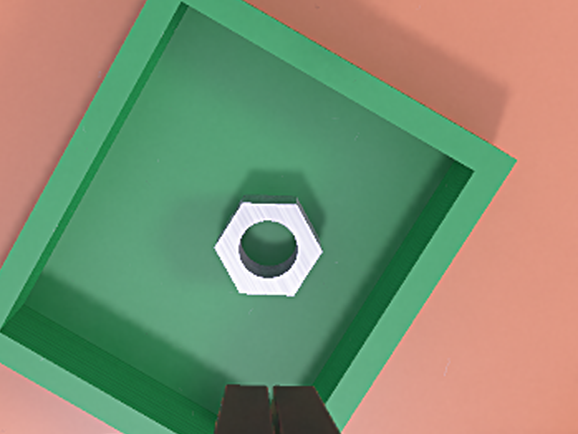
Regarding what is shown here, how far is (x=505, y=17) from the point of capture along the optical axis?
10.82 inches

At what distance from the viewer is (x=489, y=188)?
0.836ft

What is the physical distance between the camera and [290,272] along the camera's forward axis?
0.272 meters

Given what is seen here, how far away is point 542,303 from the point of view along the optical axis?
0.956ft

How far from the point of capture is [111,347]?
0.291m

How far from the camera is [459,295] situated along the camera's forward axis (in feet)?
0.954

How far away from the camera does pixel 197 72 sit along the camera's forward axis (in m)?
0.274
